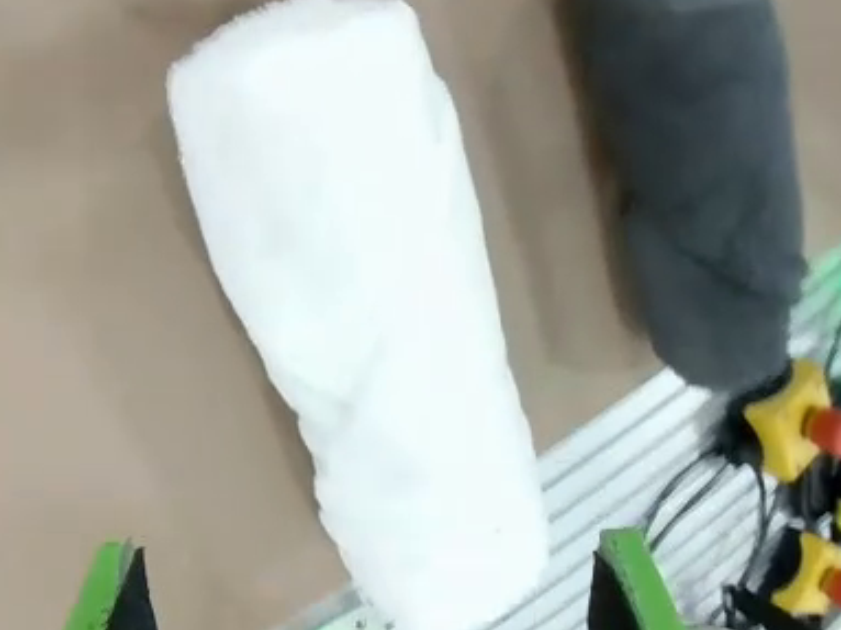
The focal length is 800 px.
(1) need width of the white terry towel at (312,115)
In cm, please.
Solution: 7.6 cm
(2) When you look at this photo, can you tell me which of the two, the white terry towel at (312,115) or the dark grey towel at (679,47), is positioned farther away from the camera that took it?
Solution: the dark grey towel
